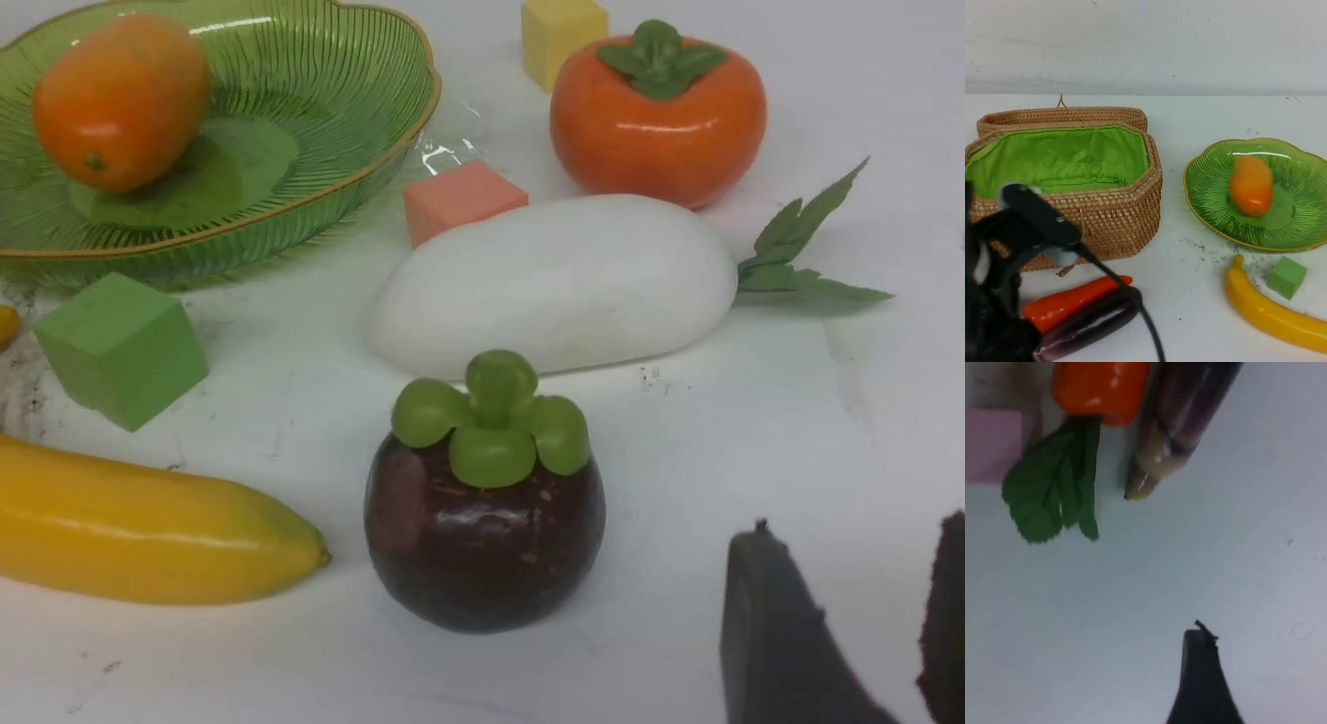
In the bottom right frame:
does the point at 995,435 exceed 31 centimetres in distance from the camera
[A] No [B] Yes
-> A
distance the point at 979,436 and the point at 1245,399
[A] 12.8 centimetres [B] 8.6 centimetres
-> A
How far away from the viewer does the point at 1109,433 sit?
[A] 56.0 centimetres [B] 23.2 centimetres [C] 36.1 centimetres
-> B
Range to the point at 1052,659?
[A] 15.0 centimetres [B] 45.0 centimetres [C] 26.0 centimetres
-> C
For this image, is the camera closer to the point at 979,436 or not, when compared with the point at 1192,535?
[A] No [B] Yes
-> B
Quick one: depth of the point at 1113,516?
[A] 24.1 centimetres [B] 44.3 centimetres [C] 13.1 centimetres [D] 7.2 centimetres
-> A
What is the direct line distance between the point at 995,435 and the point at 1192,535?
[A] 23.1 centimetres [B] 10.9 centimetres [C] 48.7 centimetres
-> B
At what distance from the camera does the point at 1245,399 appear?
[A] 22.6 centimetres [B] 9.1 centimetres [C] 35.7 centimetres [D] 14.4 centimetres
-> A
